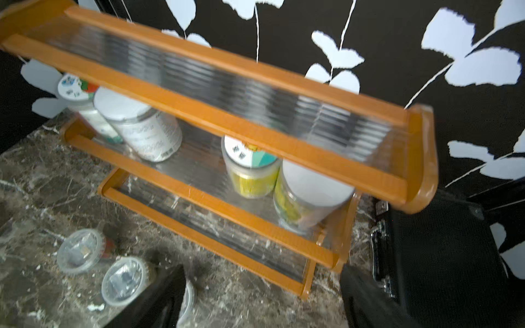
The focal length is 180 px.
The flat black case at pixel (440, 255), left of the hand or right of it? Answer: Right.
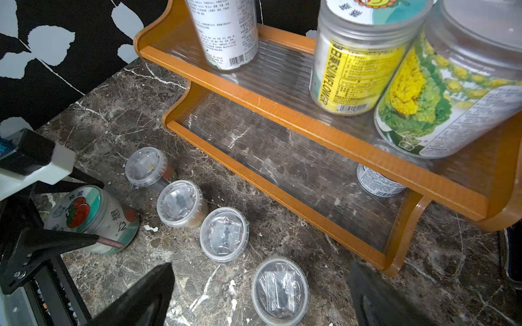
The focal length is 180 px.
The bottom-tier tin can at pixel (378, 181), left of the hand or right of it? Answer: Right.
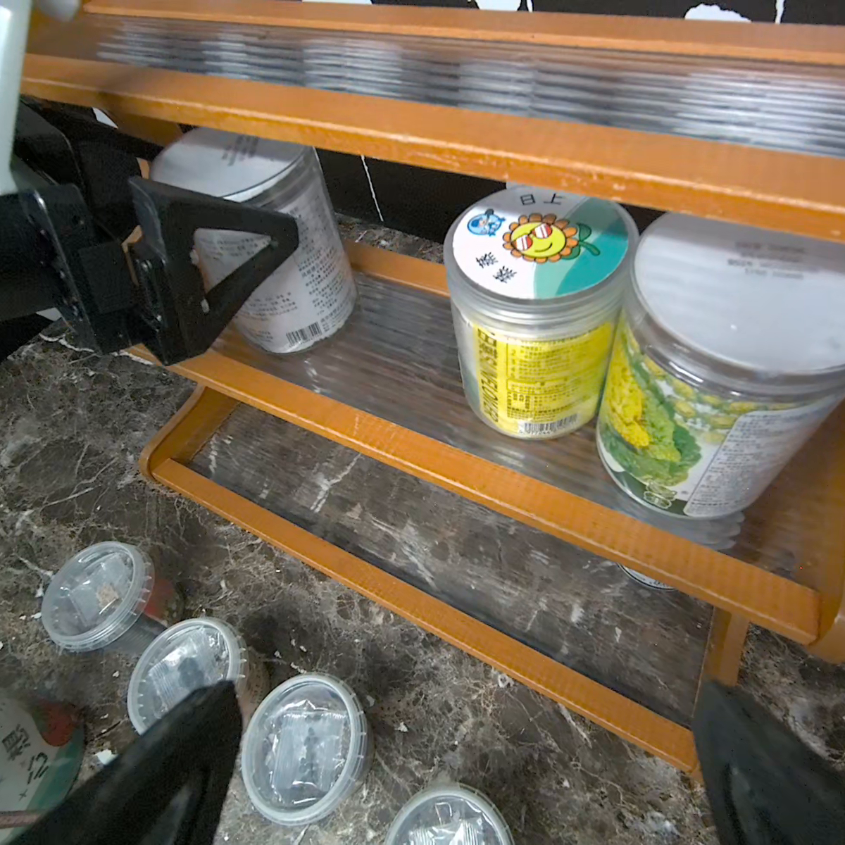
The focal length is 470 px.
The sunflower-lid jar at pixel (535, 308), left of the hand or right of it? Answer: Right.
